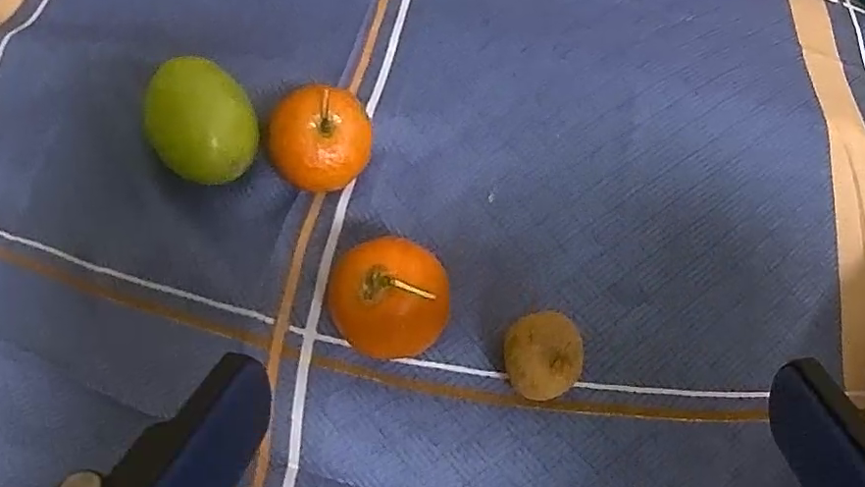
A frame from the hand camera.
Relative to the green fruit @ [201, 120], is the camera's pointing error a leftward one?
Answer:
No
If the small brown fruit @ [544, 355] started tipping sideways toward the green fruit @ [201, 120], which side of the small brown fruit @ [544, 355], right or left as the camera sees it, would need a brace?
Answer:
Left
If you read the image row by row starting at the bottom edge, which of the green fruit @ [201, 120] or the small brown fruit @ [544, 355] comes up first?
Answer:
The small brown fruit
